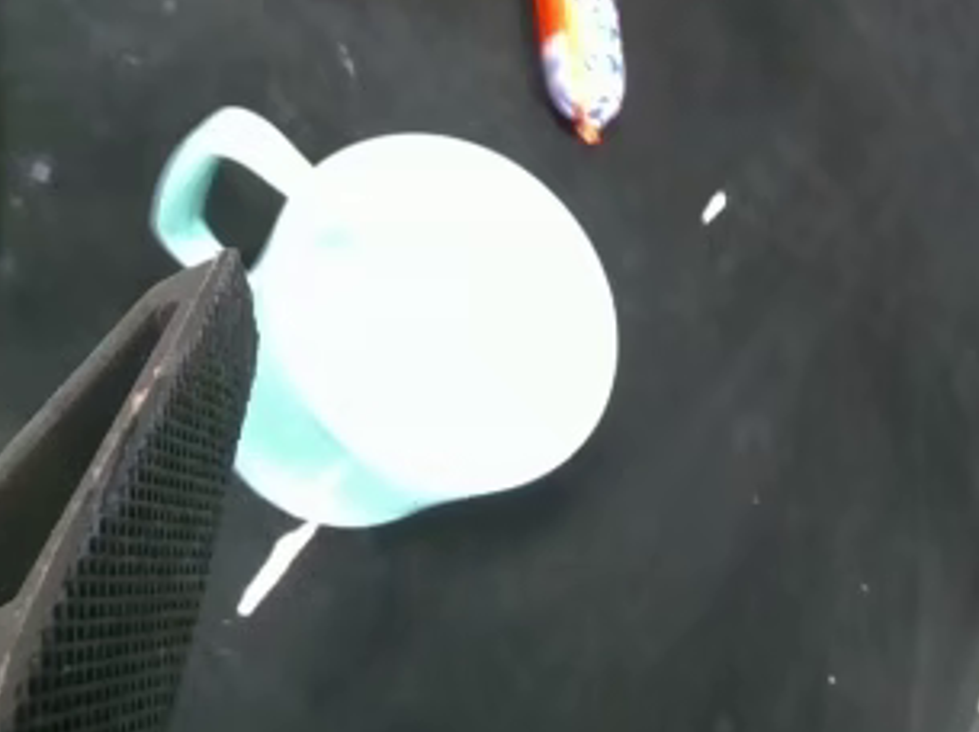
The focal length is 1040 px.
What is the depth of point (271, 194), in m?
0.30
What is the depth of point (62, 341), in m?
0.26
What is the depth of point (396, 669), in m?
0.28
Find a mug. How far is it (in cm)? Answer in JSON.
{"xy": [428, 361], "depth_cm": 21.3}
